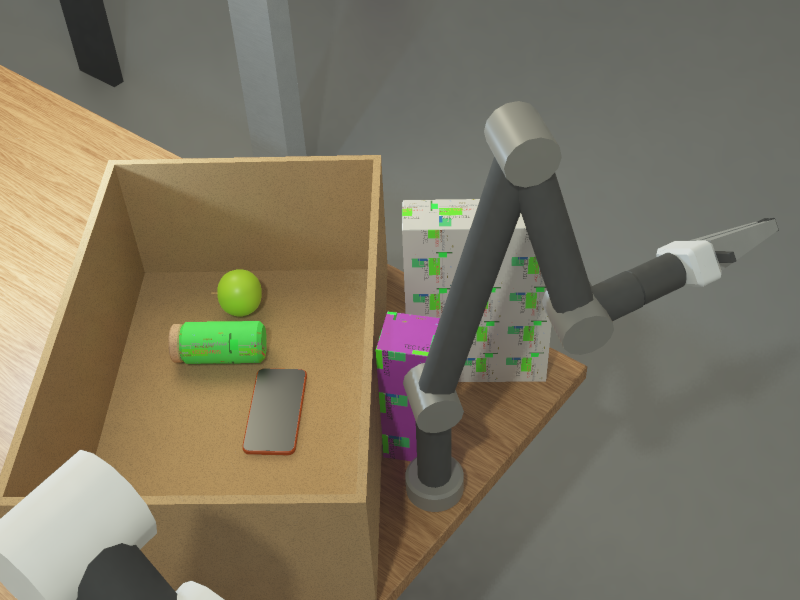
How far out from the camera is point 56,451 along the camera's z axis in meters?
1.281

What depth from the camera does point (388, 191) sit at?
279.7 centimetres

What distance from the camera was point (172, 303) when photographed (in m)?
1.631

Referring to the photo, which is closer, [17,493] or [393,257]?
[17,493]

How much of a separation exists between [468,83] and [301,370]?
183.3 centimetres

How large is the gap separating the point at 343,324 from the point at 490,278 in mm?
526

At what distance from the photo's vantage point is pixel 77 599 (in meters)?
0.726

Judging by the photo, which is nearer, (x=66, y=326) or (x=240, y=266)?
(x=66, y=326)

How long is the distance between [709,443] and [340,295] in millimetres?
962

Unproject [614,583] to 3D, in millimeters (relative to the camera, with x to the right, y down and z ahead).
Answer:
(399, 528, 1954)

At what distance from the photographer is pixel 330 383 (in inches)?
59.21

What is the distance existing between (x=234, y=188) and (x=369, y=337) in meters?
0.416

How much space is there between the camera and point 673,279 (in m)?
1.126

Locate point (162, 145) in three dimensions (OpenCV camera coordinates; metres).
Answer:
(-0.674, -0.438, 2.979)

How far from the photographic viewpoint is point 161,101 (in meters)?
3.136

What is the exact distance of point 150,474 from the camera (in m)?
1.401

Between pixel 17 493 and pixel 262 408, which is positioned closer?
pixel 17 493
